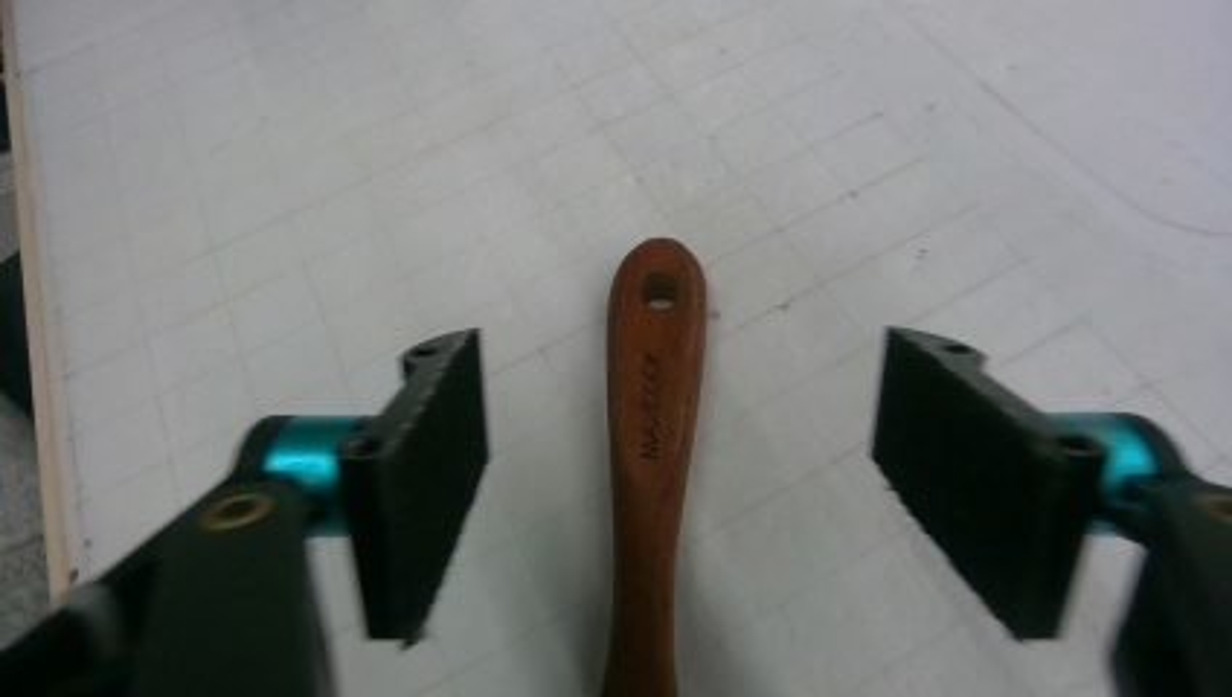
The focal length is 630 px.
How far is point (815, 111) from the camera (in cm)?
18.6
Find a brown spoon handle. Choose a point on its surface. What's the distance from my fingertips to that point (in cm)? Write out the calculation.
Where the fingertips would meet: at (665, 384), depth ≈ 11.2 cm
Brown spoon handle: at (655, 312), depth ≈ 14.6 cm
Ahead = object depth - fingertip depth = 14.6 - 11.2 = 3.4 cm
Right of the fingertips ≈ 0.0 cm
Down from the fingertips ≈ -1.5 cm
Straight-line distance = sqrt(ahead^2 + right^2 + down^2) = sqrt(3.4^2 + 0.0^2 + (-1.5)^2) = 3.7 cm
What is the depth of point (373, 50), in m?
0.216
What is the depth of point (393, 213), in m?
0.184
